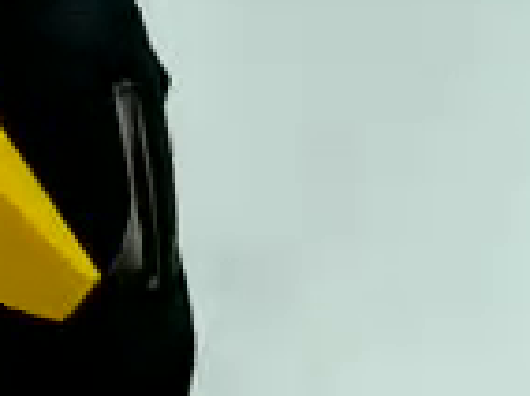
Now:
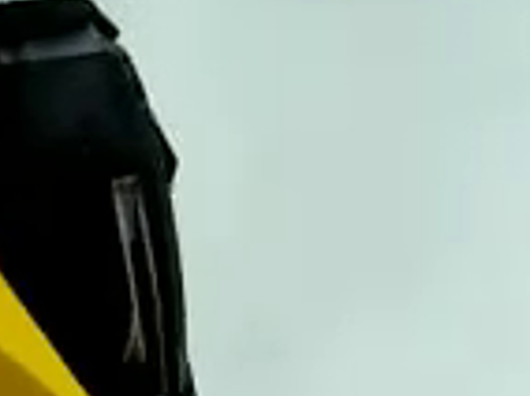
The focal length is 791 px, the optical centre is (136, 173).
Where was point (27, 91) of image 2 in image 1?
[41, 15]
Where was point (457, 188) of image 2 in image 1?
[446, 134]
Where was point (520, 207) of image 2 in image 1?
[506, 152]
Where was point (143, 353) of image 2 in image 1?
[140, 239]
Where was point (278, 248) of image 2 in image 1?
[274, 183]
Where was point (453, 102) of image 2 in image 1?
[446, 56]
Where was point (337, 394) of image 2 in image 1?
[326, 313]
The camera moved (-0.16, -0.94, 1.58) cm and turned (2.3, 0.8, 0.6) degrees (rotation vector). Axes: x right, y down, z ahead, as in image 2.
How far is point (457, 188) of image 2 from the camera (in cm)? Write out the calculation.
Match in image 1: (446, 134)
Lens distortion: too large to triangulate
Depth by eye ≈ 24.4 cm
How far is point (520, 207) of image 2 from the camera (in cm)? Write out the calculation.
Match in image 1: (506, 152)
Lens distortion: too large to triangulate
Depth by eye ≈ 23.1 cm
